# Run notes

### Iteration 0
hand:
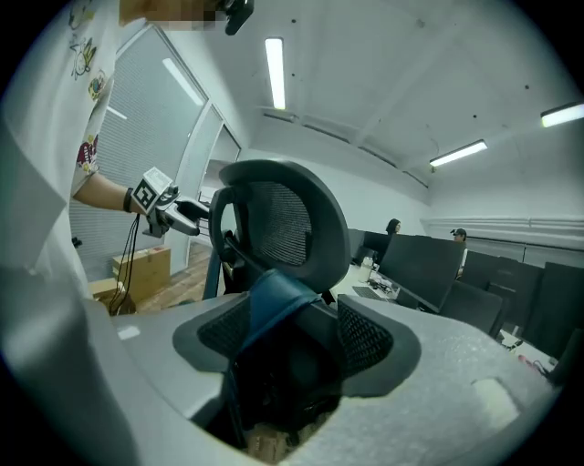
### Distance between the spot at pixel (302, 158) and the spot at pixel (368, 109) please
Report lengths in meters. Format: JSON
{"value_m": 1.59}


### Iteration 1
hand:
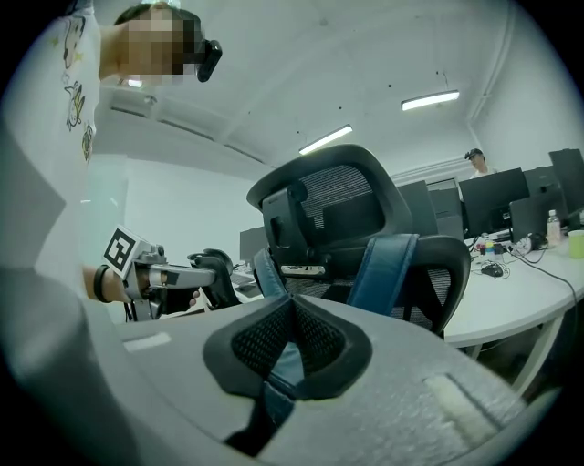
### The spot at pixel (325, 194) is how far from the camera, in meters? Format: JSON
{"value_m": 0.21}

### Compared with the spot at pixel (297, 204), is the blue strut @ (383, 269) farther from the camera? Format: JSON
{"value": false}

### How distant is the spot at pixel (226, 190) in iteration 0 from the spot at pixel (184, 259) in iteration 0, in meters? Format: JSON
{"value_m": 2.18}

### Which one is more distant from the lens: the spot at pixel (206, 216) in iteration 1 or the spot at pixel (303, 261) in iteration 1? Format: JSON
{"value": "spot at pixel (206, 216) in iteration 1"}

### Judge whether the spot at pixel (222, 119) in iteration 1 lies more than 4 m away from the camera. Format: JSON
{"value": false}

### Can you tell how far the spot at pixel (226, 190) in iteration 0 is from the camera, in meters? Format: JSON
{"value_m": 0.19}

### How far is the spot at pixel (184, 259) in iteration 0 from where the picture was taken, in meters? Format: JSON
{"value_m": 1.70}

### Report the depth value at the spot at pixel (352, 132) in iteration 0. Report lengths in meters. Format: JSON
{"value_m": 2.56}

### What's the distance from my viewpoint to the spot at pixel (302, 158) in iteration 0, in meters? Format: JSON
{"value_m": 2.73}

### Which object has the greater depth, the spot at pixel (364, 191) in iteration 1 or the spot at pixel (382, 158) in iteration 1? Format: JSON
{"value": "spot at pixel (382, 158) in iteration 1"}

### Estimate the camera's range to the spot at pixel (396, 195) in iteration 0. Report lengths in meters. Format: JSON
{"value_m": 2.77}

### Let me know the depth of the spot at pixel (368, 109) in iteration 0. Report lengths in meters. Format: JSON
{"value_m": 1.80}

